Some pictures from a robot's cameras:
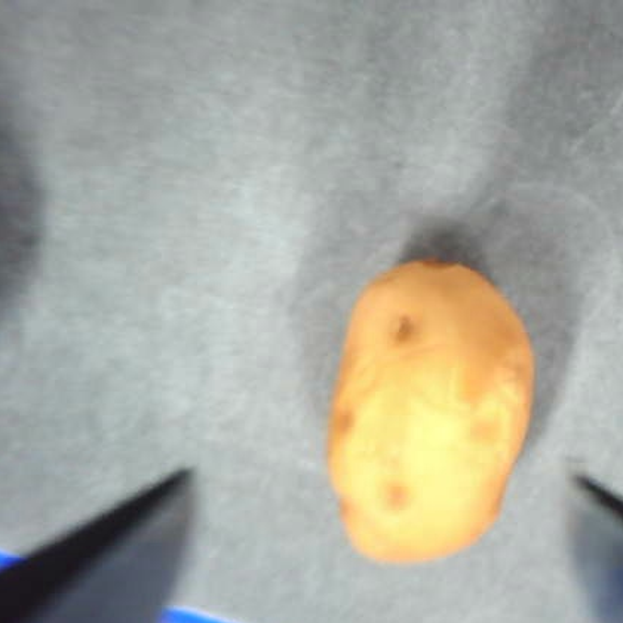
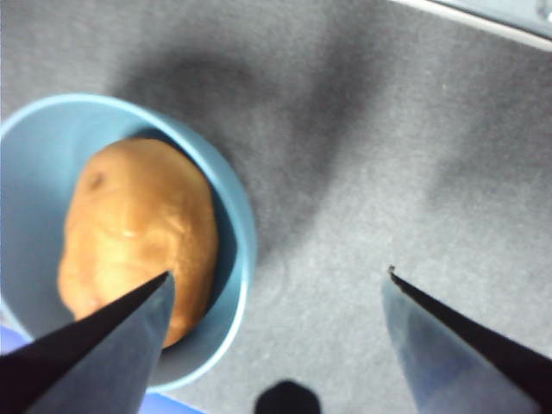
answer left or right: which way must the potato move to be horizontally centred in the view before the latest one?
left
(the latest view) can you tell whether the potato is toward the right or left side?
left
